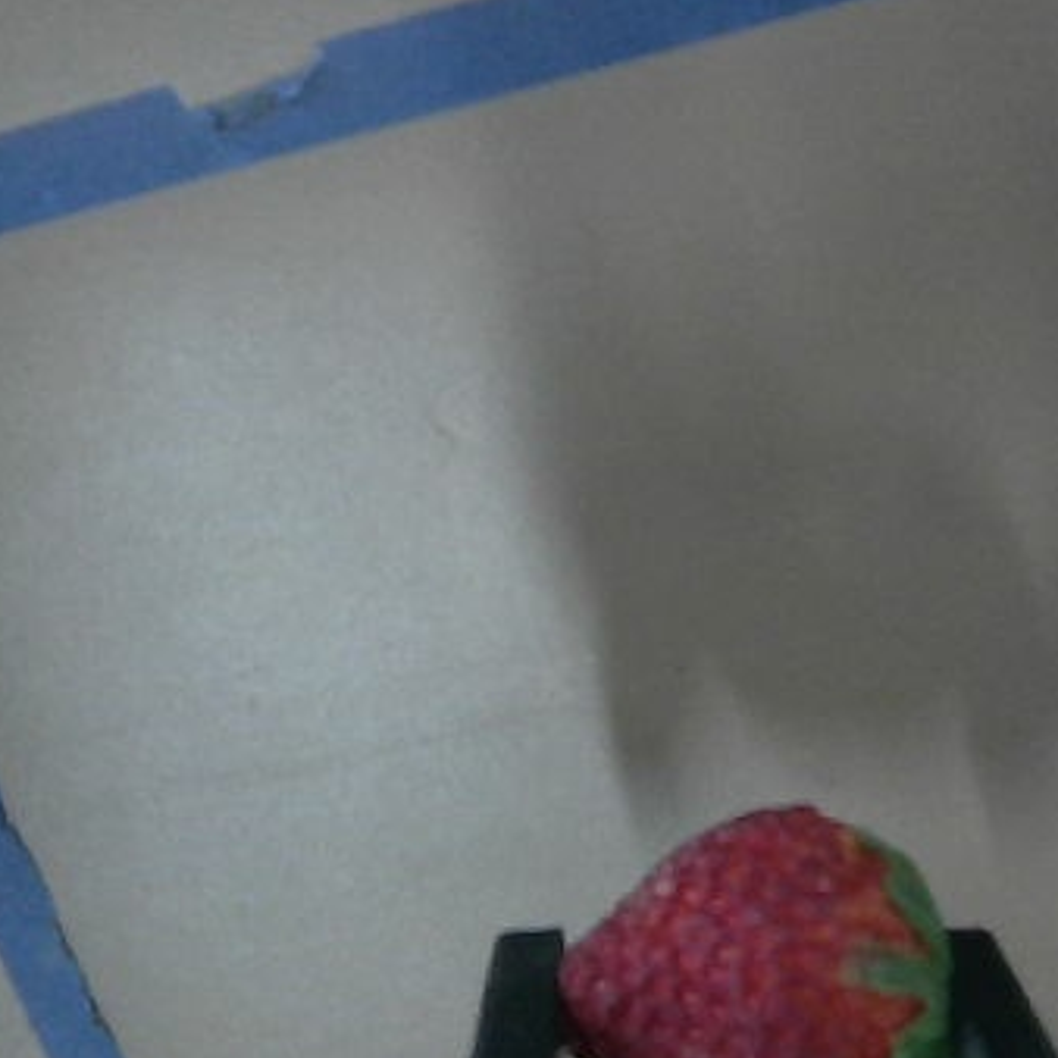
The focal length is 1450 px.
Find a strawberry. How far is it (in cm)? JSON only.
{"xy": [765, 990], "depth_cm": 13.3}
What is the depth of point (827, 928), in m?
0.135
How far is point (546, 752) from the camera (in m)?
0.178
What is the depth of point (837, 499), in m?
0.167
